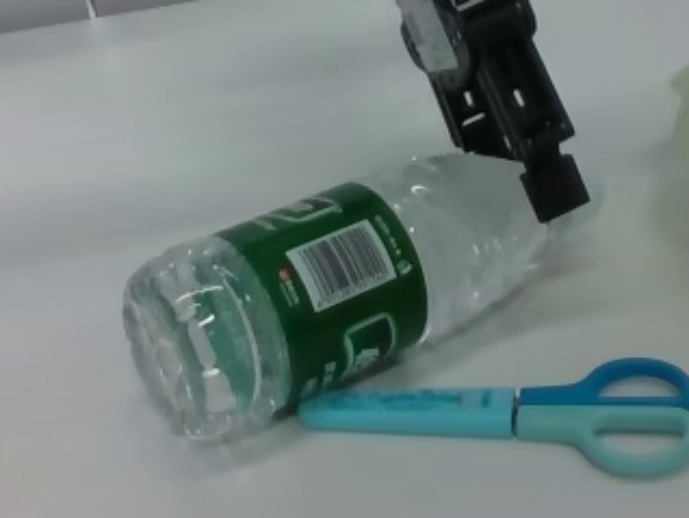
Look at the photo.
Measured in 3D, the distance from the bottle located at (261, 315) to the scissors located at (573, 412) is 10.0cm.
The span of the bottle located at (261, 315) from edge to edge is 5.8cm.
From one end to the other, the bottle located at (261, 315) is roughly 14.6cm.
